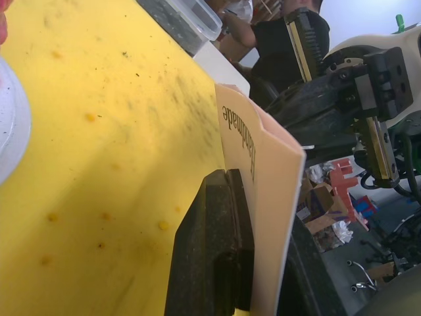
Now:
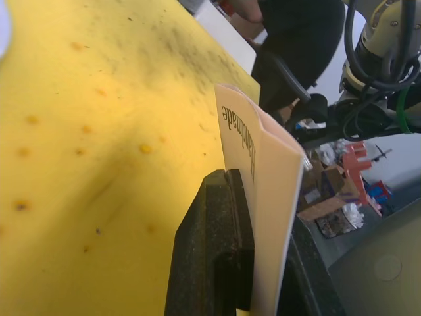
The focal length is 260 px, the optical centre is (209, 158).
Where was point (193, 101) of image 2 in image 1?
[202, 156]
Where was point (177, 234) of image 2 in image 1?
on the gripper
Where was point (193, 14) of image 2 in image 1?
[193, 56]
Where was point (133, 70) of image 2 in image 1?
[144, 134]
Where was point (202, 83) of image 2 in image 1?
[208, 134]
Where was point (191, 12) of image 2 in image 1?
[191, 54]
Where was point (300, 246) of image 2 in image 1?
on the gripper
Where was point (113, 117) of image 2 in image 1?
[130, 195]
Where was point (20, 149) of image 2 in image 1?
[42, 258]
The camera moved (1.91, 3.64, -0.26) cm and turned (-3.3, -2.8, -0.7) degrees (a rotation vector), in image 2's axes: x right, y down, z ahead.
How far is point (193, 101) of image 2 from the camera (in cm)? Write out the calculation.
In image 1: (202, 156)
Lens distortion: small
Corrected for the turn = (202, 156) rotated by (3.3, 2.8, 0.7) degrees = (215, 141)
Shift in y = 141 - 101 = 40 px
Pixels from centre = 141 - 158 = -17 px
Depth = (focal length · move down - pixels from centre · move ahead) / shift = (260 · 3.64 - (-17) · (-0.26)) / 40 = (946.4 - 4.42) / 40 = 941.98 / 40 = 23.5 cm
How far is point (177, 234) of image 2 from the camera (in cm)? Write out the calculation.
In image 1: it moves with the camera, so can't triangulate
Depth by eye ≈ 6.5 cm
